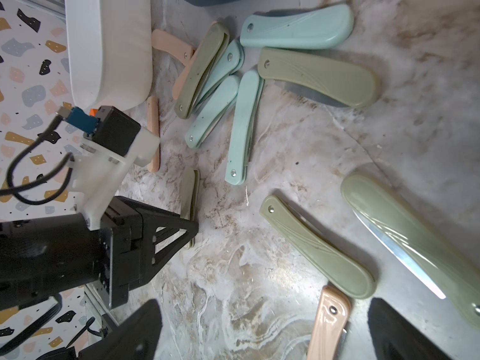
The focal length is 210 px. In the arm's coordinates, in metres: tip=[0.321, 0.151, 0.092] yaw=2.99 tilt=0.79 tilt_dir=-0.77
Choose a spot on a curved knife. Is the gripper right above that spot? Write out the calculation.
Curved knife: pixel (406, 234)
Where the gripper would land: (329, 264)
Gap right in the picture ~ 0.043 m
Gap up in the picture ~ 0.027 m
Picture right, in the arm's axes = (cos(yaw), sin(yaw)) = (cos(2.99), sin(2.99)) = (-0.989, 0.151)
Picture up, in the arm's axes = (-sin(yaw), cos(yaw)) = (-0.151, -0.989)
Move = gap right * picture right + gap up * picture up = 0.043 * (-0.989, 0.151) + 0.027 * (-0.151, -0.989) = (-0.047, -0.020) m
New position = tip + move = (0.321, 0.151) + (-0.047, -0.020) = (0.274, 0.131) m
Length of the move = sqrt((-0.047)**2 + (-0.020)**2) = 0.051 m
Lined up (within 0.02 m)? 0.051 >= 0.02, so no
